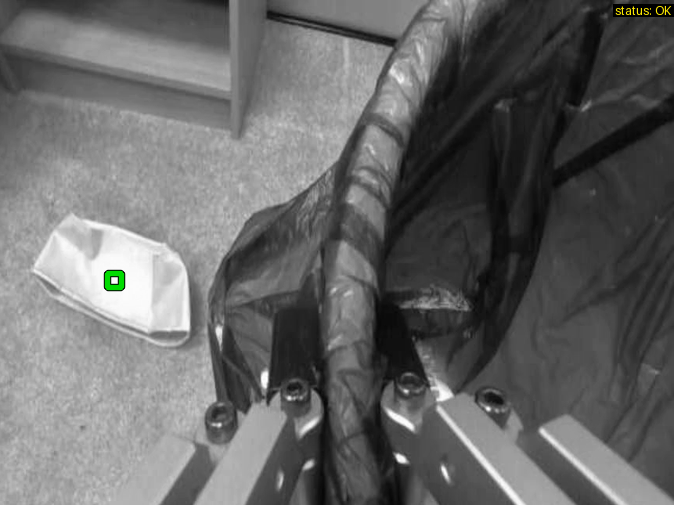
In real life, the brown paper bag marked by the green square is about 18 centimetres long.
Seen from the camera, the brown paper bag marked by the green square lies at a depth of 48 centimetres.
